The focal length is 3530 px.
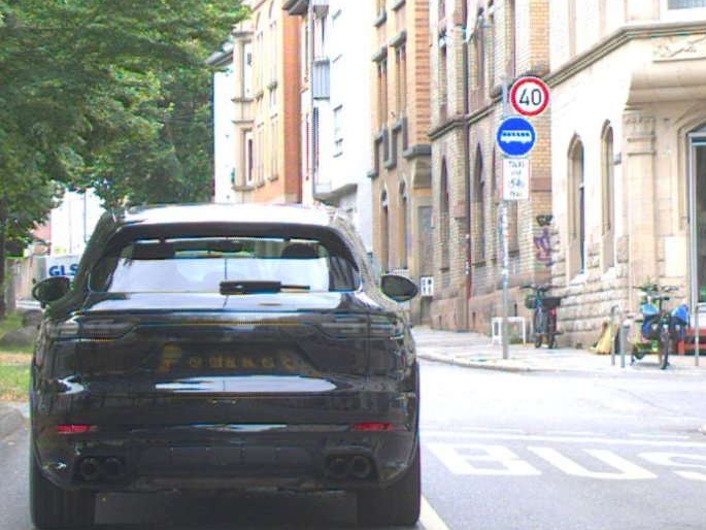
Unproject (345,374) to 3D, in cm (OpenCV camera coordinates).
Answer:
(-3, 52, 1681)

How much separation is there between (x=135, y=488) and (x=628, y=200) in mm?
40470

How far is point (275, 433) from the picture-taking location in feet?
54.8

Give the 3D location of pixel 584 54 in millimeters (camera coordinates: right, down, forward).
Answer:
(4058, -3669, 61771)

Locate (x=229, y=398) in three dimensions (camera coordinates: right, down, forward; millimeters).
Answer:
(-584, 627, 16698)

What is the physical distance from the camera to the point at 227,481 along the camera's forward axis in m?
16.8

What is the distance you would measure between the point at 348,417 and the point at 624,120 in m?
40.6

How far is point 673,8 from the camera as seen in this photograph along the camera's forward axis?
52903mm

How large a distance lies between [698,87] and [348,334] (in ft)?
120

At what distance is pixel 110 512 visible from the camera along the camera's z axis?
17.4 metres

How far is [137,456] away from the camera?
1690 cm

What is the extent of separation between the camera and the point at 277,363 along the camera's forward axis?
661 inches

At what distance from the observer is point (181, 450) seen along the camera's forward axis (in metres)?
16.7

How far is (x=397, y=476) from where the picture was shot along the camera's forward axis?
17.0 meters

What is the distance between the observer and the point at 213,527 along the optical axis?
60.1 ft
